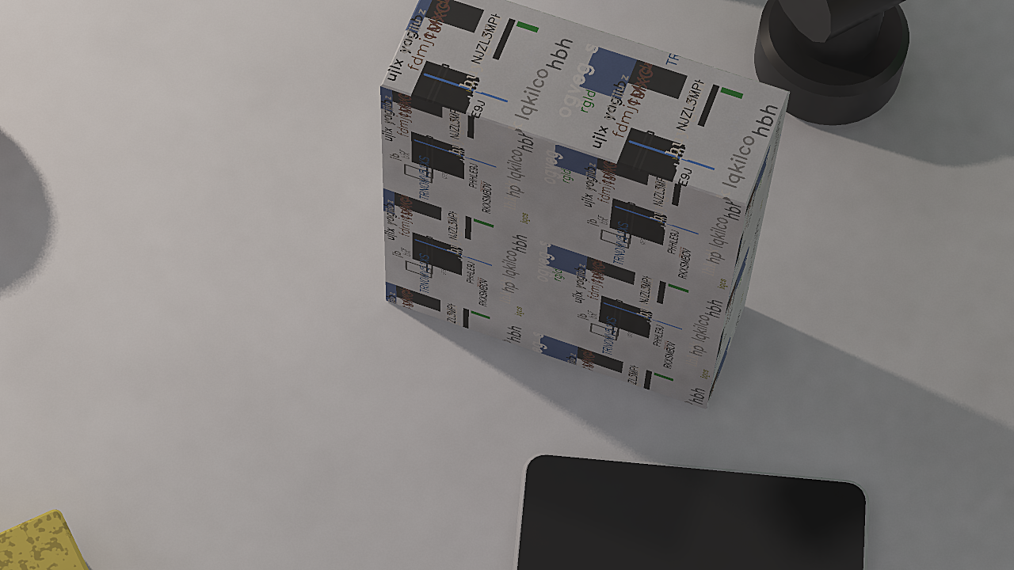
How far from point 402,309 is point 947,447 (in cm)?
26.2

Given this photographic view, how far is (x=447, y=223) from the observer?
131.3cm

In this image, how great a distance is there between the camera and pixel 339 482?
1.361 metres

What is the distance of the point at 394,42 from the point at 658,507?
0.280 meters

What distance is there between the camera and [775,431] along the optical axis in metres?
1.378

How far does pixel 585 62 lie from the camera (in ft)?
4.052

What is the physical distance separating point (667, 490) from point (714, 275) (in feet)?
0.433

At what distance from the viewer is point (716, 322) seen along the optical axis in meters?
1.303

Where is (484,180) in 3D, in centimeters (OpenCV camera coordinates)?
(-1.0, -4.4, 126.7)

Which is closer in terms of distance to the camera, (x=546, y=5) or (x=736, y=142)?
(x=736, y=142)

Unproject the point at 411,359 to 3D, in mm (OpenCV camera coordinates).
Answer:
(-45, 35, 1391)

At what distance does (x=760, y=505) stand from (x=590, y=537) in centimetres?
7.9

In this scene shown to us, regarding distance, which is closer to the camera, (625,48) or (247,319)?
(625,48)

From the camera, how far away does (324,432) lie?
137.3 centimetres

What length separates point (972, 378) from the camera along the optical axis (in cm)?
139.3

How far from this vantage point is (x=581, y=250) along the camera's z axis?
1290 mm
